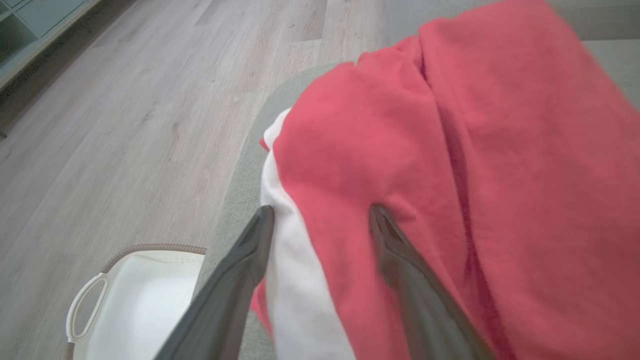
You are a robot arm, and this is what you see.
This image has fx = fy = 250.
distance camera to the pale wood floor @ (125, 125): 100 centimetres
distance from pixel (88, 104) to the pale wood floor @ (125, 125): 43 centimetres
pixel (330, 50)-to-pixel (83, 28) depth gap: 41 centimetres
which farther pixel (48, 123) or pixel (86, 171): Pixel (48, 123)
